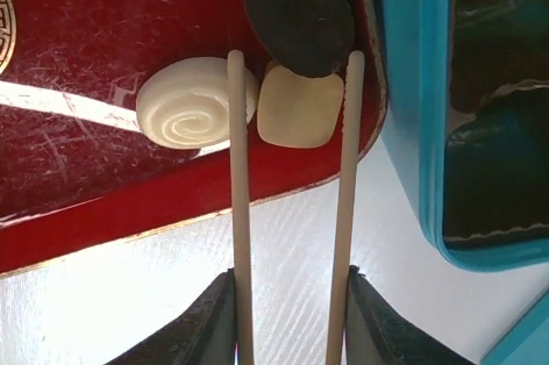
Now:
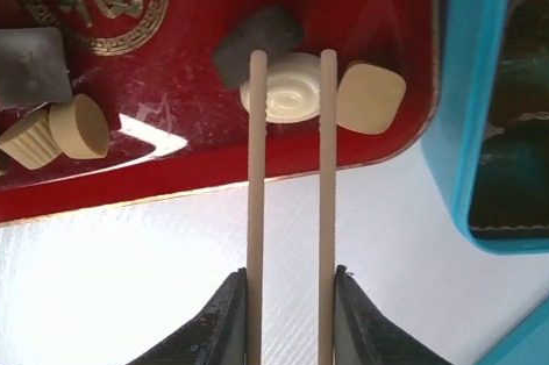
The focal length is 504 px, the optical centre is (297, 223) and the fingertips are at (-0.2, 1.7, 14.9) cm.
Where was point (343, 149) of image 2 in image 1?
[279, 170]
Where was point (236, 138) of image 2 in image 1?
[151, 171]
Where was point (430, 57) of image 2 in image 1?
[370, 48]
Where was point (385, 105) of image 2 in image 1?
[323, 111]
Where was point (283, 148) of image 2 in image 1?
[202, 177]
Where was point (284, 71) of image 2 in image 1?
[182, 86]
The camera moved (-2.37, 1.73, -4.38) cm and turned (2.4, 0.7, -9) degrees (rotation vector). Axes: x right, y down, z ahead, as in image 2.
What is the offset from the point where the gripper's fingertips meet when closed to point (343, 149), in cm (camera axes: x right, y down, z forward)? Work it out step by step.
Match in image 1: (279, 170)
Lens distortion: small
Without the rotation = (279, 170) rotated by (-2.4, -0.7, 9) degrees = (280, 189)
Shift in x = 280 - 343 = -63 px
Pixels from centre = 280 - 297 = -17 px
Depth = (focal length * move right - pixels from centre * move ahead) / shift = (504 * (-2.37) - (-17) * (-4.38)) / (-63) = (-1194.48 - 74.46) / (-63) = -1268.94 / (-63) = 20.1 cm
Right of the camera = (x - centre x) * depth / focal length = (343 - 297) * 20.1 / 504 = 1.8 cm
Down from the camera = (y - centre y) * depth / focal length = (149 - 223) * 20.1 / 504 = -3.0 cm
Offset = (right, down, depth) - fingertips = (1.8, -3.0, 20.1) - (-0.2, 1.7, 14.9) = (2.0, -4.7, 5.2) cm
If I closed now, would that point be between the fingertips? no
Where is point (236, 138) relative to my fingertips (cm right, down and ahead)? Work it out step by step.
Match in image 1: (151, 171)
Lens distortion: small
Without the rotation = (151, 171) rotated by (-2.4, -0.7, 9) degrees = (153, 169)
Shift in x = 153 - 236 = -83 px
Pixels from centre = 153 - 297 = -144 px
Depth = (focal length * move right - pixels from centre * move ahead) / shift = (504 * (-2.37) - (-144) * (-4.38)) / (-83) = (-1194.48 - 630.72) / (-83) = -1825.2 / (-83) = 22.0 cm
Right of the camera = (x - centre x) * depth / focal length = (236 - 297) * 22.0 / 504 = -2.7 cm
Down from the camera = (y - centre y) * depth / focal length = (138 - 223) * 22.0 / 504 = -3.7 cm
Offset = (right, down, depth) - fingertips = (-2.7, -3.7, 22.0) - (-0.2, 1.7, 14.9) = (-2.5, -5.4, 7.1) cm
If I closed now, would that point be between the fingertips? no
